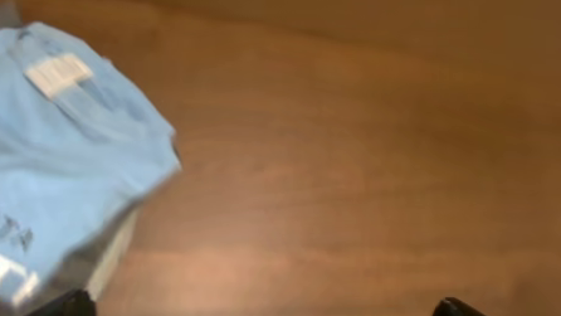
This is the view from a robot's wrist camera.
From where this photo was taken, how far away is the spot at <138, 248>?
about 0.484 m
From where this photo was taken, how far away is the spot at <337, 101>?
about 0.678 m
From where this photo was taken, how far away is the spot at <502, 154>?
about 0.767 m
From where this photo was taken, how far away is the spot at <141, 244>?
about 0.486 m
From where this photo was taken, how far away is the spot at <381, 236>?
about 0.609 m
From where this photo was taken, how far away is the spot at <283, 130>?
about 0.620 m
